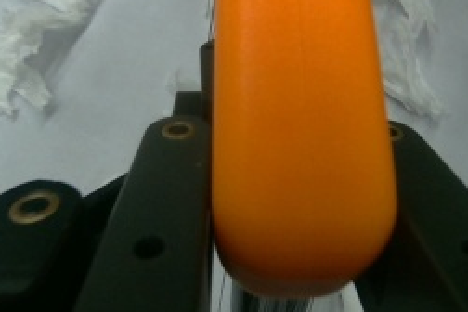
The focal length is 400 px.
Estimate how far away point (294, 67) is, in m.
0.068
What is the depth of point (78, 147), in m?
0.191
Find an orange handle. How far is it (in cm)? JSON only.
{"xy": [305, 188], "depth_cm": 6.2}
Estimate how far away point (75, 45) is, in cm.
21.3
